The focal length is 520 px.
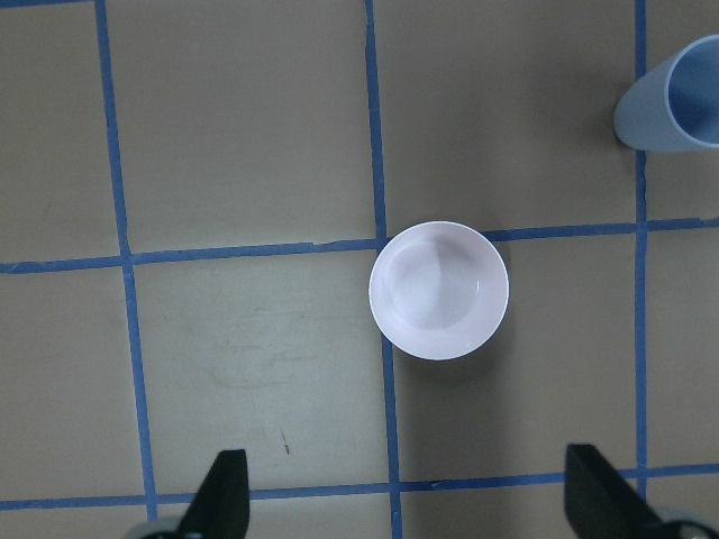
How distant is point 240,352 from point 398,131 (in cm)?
25.2

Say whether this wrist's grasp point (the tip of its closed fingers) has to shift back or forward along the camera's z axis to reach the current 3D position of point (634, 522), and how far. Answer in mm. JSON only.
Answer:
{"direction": "back", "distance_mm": 51}

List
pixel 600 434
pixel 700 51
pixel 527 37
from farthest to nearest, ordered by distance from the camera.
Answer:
pixel 600 434 > pixel 527 37 > pixel 700 51

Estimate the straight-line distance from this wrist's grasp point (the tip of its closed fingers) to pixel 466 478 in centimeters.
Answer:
38.4

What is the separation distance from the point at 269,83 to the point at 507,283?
10.86 inches

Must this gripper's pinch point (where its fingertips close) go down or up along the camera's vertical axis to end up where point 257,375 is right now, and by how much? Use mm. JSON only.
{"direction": "down", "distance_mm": 42}

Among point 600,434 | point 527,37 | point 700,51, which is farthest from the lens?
point 600,434

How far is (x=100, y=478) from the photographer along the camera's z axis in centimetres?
51.0

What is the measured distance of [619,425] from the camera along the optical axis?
0.498 meters

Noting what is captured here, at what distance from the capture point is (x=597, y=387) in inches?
19.46

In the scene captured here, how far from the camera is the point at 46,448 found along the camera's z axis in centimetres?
50.7

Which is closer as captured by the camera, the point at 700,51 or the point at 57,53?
the point at 700,51

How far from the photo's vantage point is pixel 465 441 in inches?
19.74

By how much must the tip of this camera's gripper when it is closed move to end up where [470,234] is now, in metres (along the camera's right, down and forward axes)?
(0.080, -0.090, 0.289)

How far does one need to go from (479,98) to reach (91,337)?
0.424 metres

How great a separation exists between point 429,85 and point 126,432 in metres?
0.435

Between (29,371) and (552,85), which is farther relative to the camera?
(29,371)

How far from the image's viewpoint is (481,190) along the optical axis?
0.477 m

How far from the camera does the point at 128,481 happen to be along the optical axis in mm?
510

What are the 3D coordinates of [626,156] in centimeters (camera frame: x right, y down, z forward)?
(23.9, -10.4, 47.2)

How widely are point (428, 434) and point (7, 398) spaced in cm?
40.9

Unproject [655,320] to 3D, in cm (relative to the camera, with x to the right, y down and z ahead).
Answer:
(27.4, 4.6, 48.7)

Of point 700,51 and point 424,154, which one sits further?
point 424,154

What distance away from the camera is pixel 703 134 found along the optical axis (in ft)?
1.377

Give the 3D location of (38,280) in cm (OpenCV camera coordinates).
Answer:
(-30.5, 0.8, 49.0)

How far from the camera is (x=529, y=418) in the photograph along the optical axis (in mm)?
498

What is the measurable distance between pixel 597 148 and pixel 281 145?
0.286m
